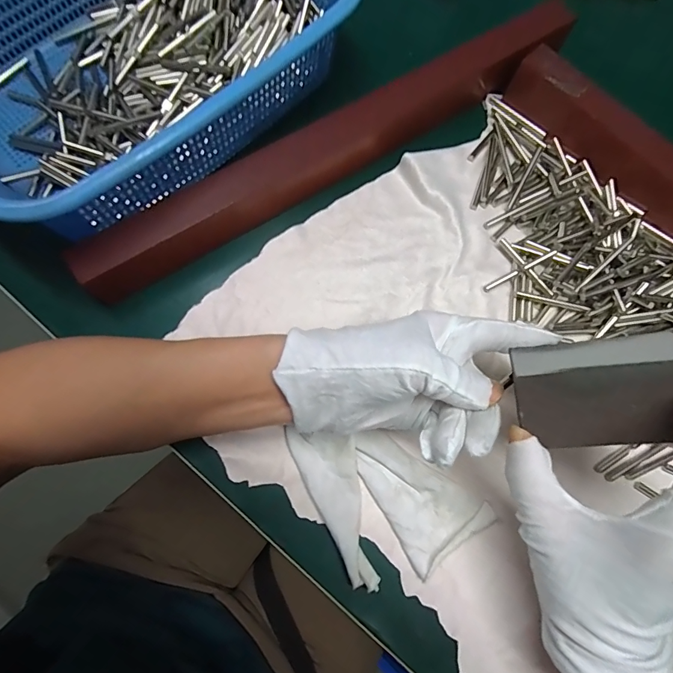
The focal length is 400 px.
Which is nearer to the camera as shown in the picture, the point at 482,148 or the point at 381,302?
the point at 381,302

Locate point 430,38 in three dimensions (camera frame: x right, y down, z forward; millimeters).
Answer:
(94, -299, 407)

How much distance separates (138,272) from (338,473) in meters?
0.179

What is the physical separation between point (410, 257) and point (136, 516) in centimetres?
35.8

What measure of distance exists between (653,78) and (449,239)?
0.671 m

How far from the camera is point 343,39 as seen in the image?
1.352ft

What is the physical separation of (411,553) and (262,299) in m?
0.188

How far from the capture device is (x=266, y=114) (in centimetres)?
28.7

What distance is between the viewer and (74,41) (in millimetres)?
311

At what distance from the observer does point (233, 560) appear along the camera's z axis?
41.9 centimetres

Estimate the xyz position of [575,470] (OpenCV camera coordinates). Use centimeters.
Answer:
(15.9, 8.9, 26.0)

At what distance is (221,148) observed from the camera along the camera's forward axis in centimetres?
27.7

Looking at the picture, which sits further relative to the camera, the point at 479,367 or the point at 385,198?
the point at 385,198

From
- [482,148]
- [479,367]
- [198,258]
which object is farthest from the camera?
[482,148]

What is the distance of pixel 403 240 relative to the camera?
0.295 metres

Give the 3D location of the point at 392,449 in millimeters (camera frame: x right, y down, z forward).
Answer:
(35, 71, 248)

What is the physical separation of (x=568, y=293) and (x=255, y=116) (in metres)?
0.255

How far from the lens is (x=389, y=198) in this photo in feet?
0.993

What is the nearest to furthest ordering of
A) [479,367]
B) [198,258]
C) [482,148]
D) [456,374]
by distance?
[456,374] < [479,367] < [198,258] < [482,148]

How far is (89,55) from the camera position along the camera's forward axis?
1.011 ft

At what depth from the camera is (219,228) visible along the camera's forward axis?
26.8 centimetres

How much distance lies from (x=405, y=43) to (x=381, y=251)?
269 mm

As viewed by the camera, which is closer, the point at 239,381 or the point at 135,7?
the point at 239,381
